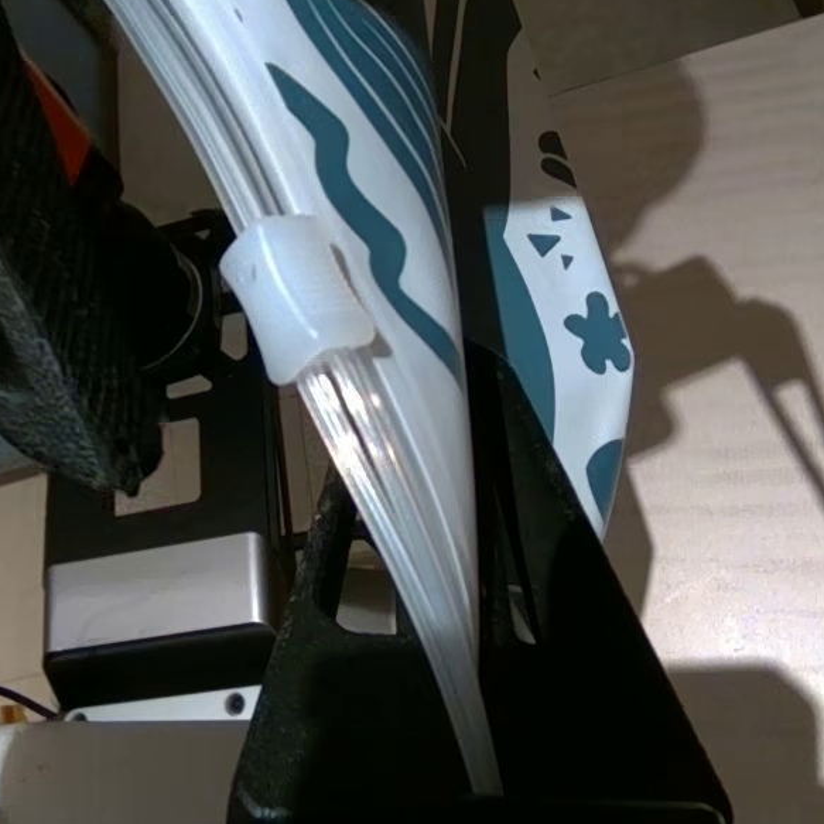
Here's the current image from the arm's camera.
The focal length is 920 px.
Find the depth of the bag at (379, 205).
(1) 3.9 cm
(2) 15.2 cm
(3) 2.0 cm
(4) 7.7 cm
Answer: 4
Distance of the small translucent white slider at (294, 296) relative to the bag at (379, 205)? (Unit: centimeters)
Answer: 1.6 cm
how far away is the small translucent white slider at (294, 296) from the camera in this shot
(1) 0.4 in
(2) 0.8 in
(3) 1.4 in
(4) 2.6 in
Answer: 4
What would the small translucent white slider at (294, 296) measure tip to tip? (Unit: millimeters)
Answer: 12 mm
